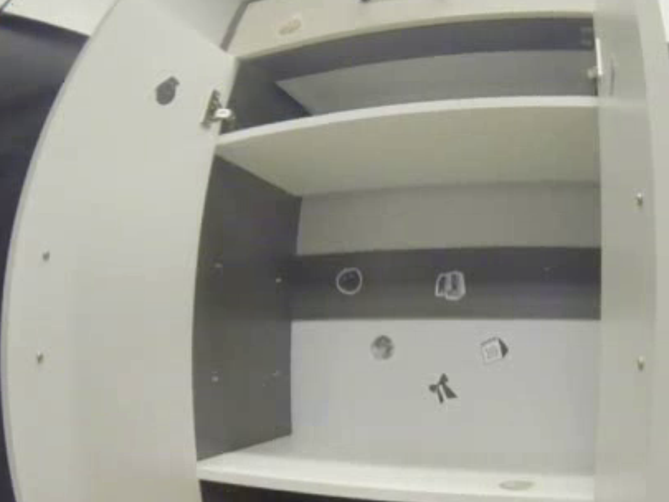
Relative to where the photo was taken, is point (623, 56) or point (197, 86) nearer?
point (623, 56)

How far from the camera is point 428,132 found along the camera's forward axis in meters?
0.601

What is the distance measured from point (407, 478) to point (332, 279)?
0.410 metres

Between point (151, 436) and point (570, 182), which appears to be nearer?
point (151, 436)

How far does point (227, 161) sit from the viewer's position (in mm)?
689

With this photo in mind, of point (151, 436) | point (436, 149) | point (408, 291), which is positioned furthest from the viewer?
point (408, 291)

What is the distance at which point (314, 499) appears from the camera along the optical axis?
2.613 ft

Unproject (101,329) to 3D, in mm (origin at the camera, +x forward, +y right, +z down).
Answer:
(485, -233, 66)

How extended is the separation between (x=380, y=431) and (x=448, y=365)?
16.0cm

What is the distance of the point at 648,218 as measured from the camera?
0.232m

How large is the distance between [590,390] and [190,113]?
0.674 m

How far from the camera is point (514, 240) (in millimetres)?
751

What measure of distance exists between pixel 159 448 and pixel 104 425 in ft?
0.301

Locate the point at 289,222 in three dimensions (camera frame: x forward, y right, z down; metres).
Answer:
(0.861, -0.073, -0.055)

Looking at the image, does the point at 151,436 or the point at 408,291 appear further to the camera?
the point at 408,291

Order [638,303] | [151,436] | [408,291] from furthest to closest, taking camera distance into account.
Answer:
[408,291] → [151,436] → [638,303]

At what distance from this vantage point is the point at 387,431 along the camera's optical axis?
0.764 metres

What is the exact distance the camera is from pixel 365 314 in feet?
2.697

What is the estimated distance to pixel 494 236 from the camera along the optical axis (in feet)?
2.509

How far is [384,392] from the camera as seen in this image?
0.781m

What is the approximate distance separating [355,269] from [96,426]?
1.624 ft

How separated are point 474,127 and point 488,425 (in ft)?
1.536

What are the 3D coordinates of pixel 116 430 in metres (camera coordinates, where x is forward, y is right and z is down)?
(0.481, -0.233, 0.178)
